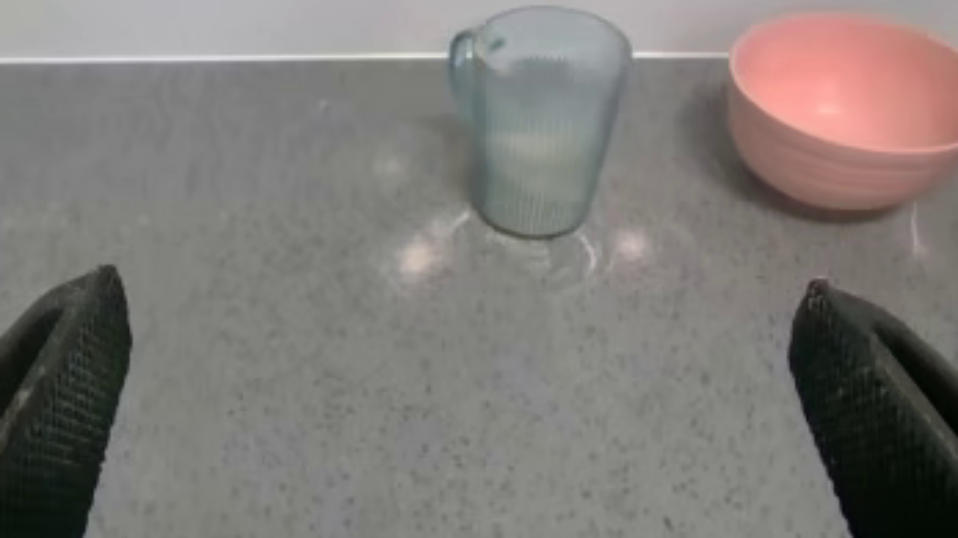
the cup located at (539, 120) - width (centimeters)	8.8
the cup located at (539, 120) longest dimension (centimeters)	12.7
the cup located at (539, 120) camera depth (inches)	18.2
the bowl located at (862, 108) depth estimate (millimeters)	556
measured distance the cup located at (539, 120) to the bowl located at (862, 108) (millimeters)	242
